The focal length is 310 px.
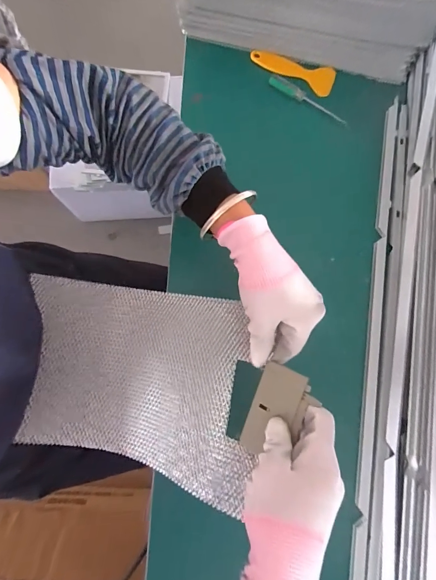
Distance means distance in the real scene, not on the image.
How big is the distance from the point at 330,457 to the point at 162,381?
0.651 feet

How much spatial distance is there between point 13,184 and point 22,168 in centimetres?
123.7

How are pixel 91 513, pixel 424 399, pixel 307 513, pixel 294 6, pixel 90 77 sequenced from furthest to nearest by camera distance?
1. pixel 91 513
2. pixel 294 6
3. pixel 424 399
4. pixel 90 77
5. pixel 307 513

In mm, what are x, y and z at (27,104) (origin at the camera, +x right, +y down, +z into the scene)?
(-149, -145, 229)

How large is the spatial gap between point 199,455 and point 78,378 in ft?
0.592

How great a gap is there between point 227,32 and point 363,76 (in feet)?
0.711

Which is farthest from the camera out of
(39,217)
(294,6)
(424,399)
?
(39,217)

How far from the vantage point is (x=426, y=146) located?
0.394m

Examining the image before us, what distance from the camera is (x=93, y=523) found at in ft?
2.001

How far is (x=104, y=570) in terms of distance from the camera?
21.55 inches

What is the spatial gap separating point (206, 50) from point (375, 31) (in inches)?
9.40

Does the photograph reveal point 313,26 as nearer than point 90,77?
No

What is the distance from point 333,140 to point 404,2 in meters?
0.176

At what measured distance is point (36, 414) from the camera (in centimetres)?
37.7

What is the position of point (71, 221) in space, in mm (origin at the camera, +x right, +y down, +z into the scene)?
(-604, -281, 1241)

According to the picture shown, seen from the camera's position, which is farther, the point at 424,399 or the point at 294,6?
the point at 294,6

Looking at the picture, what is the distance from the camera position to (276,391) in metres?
0.298

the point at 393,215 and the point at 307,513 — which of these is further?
the point at 393,215

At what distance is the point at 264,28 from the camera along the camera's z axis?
44.2 cm

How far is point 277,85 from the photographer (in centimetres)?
45.3

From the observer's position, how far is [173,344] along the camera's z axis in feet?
1.234

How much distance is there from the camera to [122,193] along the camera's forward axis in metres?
1.220

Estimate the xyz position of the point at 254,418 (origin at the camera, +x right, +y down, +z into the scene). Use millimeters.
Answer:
(34, 121, 305)
